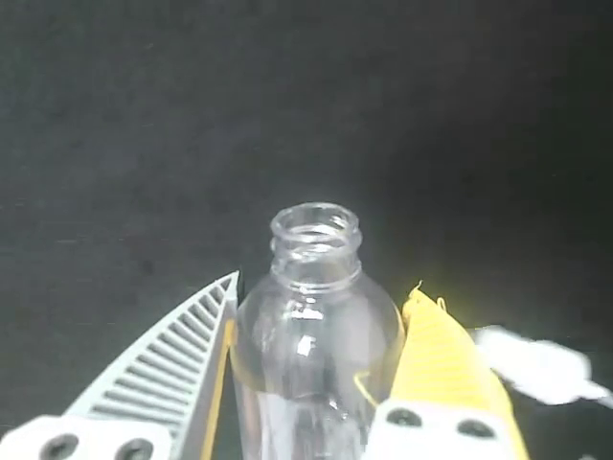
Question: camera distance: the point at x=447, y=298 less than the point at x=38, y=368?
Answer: Yes

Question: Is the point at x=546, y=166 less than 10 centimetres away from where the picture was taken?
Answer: No

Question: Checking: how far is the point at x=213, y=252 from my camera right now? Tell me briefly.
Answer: The camera is separated from the point at x=213, y=252 by 20.5 centimetres.

